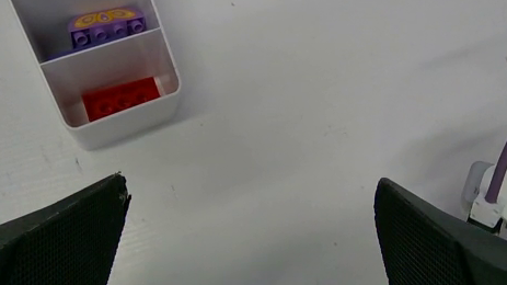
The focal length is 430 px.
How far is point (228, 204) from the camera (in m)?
0.40
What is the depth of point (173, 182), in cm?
39.4
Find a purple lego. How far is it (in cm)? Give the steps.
Position in the image: (93, 29)
Endpoints: (70, 35), (143, 15)
Apparent size = sqrt((143 - 70)^2 + (35 - 15)^2) = 76 px
Actual size ≈ 6.2 cm
Distance = focal length * actual size / apparent size = 430 * 6.2 / 76 = 35.1 cm
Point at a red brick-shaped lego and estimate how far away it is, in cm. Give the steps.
Position in the image: (105, 102)
Endpoints: (86, 108), (156, 83)
Apparent size = sqrt((156 - 86)^2 + (108 - 83)^2) = 74 px
Actual size ≈ 6.5 cm
Distance = focal length * actual size / apparent size = 430 * 6.5 / 74 = 37.8 cm
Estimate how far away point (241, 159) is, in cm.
41.6
